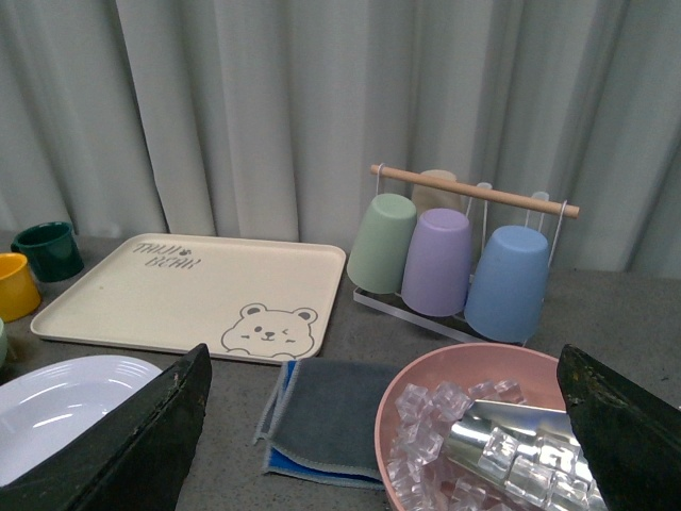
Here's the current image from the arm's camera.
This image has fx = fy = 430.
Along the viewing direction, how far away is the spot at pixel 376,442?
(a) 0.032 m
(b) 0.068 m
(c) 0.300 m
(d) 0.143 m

c

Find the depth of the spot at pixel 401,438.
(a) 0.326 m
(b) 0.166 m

a

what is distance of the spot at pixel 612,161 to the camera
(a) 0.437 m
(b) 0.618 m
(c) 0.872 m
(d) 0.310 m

b

